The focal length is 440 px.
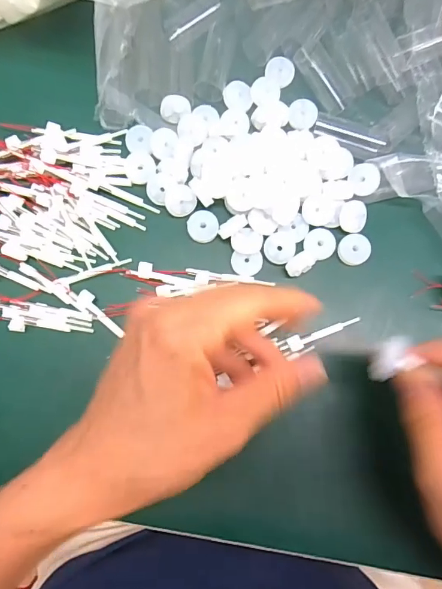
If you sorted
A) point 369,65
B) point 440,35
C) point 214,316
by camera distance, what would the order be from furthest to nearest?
point 369,65 > point 440,35 > point 214,316

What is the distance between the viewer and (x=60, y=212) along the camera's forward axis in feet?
0.944

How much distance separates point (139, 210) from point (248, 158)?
0.082 meters

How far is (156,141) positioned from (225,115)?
0.169ft

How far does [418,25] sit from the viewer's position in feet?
0.903

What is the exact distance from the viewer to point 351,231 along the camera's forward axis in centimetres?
29.4

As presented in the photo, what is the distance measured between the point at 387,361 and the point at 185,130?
19.9 centimetres

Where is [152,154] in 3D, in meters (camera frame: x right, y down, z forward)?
(-0.047, -0.095, 0.297)

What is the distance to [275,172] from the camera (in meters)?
0.288

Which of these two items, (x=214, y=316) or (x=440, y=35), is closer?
(x=214, y=316)

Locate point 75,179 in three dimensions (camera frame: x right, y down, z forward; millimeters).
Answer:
(-97, -77, 291)

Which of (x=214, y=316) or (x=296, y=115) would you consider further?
(x=296, y=115)

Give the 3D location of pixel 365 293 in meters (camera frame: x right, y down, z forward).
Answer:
(0.097, -0.001, 0.294)

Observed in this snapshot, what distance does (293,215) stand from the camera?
0.955ft

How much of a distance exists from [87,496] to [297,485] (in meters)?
0.176

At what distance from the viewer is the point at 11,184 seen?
0.292 meters

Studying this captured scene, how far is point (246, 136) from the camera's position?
11.68 inches

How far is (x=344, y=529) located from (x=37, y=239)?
0.925 feet

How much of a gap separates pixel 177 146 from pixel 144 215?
52mm

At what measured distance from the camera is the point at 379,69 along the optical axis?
0.306 metres

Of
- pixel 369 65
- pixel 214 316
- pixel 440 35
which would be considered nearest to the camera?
pixel 214 316

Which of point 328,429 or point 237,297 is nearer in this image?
point 237,297

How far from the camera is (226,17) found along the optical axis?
0.308 m
